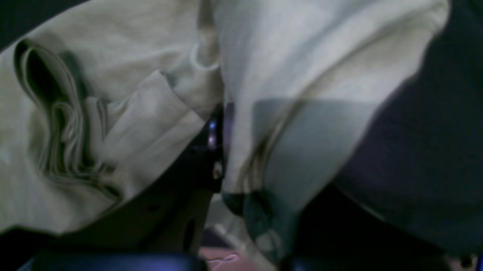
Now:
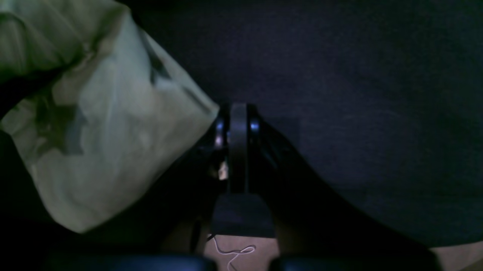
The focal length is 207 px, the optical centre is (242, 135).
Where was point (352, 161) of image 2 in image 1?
hidden
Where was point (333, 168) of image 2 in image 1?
hidden
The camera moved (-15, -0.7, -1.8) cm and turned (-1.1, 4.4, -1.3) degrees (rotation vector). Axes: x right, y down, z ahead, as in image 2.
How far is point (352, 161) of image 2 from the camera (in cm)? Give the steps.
In image 1: hidden, so can't triangulate
Depth ~ 18.9 cm
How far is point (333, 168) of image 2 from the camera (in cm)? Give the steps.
In image 1: hidden, so can't triangulate
Depth ~ 19.4 cm
